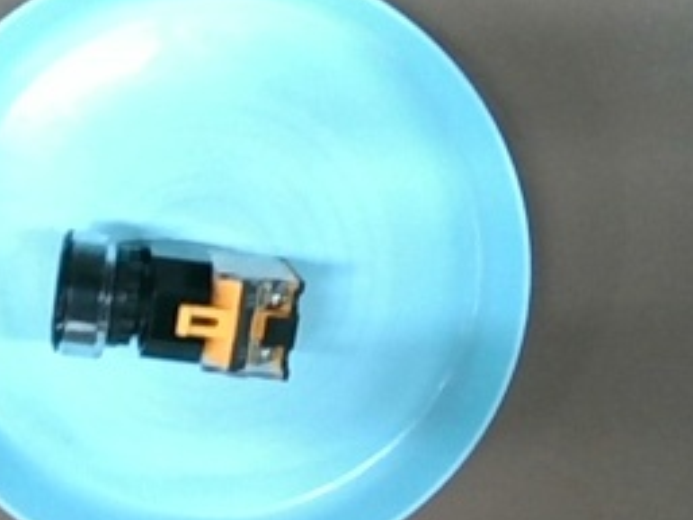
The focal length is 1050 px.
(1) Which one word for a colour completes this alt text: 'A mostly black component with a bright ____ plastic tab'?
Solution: Orange
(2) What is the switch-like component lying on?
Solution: A light blue plate
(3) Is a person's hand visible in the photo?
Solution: No, there is no hand in view.
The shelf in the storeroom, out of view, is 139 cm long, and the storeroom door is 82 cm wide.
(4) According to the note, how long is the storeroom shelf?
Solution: 139 cm
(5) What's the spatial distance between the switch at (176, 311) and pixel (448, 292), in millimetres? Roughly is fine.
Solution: 84
